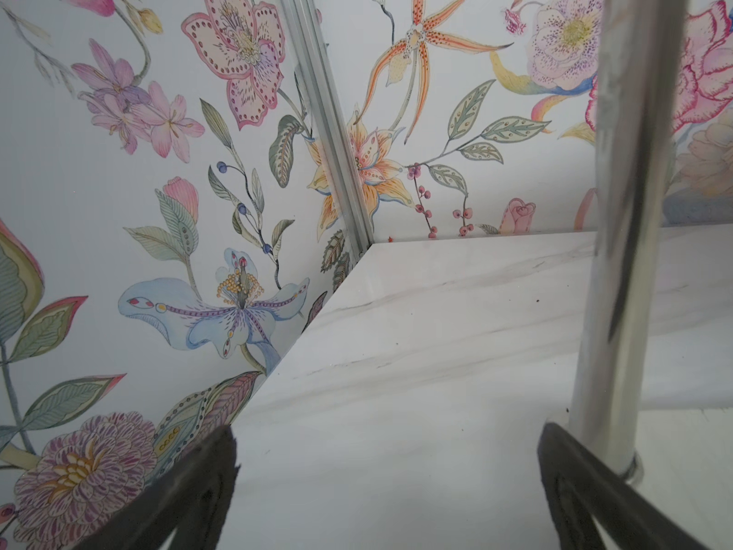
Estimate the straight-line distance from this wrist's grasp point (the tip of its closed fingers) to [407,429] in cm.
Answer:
16.4

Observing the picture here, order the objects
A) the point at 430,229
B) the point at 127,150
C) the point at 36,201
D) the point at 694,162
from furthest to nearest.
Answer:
the point at 430,229 > the point at 694,162 > the point at 127,150 > the point at 36,201

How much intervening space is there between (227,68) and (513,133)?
1.247 ft

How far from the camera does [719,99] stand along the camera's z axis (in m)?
0.33

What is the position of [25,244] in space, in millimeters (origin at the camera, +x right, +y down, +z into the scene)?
(-235, -20, 231)

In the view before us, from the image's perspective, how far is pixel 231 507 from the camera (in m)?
0.23

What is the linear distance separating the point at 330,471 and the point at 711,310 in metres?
0.34

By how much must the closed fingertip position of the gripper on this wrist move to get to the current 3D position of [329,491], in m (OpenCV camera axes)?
(-0.031, 0.093, 0.127)

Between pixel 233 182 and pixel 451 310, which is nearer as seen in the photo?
pixel 451 310

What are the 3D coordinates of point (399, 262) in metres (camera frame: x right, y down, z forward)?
(0.052, -0.019, 0.474)

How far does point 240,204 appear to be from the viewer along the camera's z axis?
0.38 meters

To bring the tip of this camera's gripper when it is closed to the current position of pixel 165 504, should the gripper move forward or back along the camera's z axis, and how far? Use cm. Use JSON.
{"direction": "back", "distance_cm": 2.5}

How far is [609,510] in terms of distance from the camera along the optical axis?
0.207 ft

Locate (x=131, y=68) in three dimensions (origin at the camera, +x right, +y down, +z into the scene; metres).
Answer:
(-0.206, -0.171, 0.283)

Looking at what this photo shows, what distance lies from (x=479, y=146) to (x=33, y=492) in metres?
0.56

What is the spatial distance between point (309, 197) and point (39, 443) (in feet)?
1.22

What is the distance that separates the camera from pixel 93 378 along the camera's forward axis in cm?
26.4

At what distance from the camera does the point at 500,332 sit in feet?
0.98

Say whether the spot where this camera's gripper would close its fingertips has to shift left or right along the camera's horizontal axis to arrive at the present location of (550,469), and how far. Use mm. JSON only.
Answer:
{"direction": "right", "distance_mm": 47}

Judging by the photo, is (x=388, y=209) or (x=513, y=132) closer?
(x=513, y=132)

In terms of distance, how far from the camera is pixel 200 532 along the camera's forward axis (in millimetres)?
85

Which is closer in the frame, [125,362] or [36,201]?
[36,201]

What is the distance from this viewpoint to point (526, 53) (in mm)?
380

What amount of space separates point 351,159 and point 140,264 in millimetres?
350

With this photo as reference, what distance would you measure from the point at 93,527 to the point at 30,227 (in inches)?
8.68

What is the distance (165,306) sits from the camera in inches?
12.23

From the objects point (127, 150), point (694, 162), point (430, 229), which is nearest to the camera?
point (127, 150)
